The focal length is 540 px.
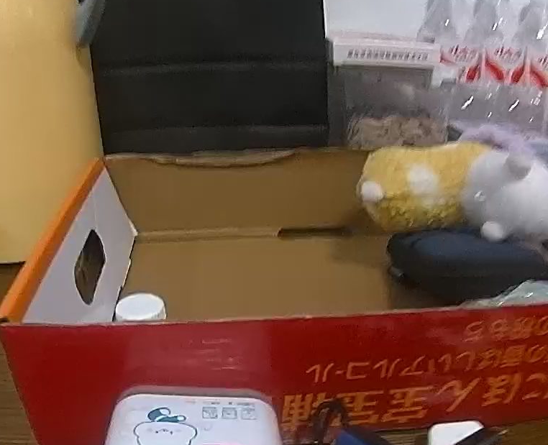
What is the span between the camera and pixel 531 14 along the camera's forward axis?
57.7 cm

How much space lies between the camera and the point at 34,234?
376 mm

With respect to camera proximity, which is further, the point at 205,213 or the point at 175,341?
the point at 205,213

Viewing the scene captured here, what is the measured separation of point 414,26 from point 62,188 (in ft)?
1.467

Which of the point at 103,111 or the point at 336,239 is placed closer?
the point at 336,239

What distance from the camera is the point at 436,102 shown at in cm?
50.0

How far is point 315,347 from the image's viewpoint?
7.64 inches

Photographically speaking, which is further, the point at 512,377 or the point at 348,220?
the point at 348,220

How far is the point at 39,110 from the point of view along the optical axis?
0.357 m

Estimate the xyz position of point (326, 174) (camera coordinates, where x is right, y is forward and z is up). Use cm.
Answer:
(4.0, 41.1, 3.7)

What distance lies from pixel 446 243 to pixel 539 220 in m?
0.055

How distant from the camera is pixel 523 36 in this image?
57.8 centimetres

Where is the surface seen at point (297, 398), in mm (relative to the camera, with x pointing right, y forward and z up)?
(11, 205, -69)

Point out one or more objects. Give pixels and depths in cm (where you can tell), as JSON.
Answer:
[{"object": "small white-capped bottle", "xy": [140, 309]}, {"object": "dark pouch", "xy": [467, 257], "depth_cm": 26.2}, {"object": "plush toy", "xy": [471, 185], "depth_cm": 30.5}, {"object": "red cardboard box", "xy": [349, 365], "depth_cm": 19.9}]

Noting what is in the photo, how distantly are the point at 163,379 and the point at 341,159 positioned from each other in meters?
0.257

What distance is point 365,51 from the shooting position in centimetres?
45.1

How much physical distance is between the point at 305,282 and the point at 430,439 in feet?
0.541

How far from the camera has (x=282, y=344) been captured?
192 millimetres
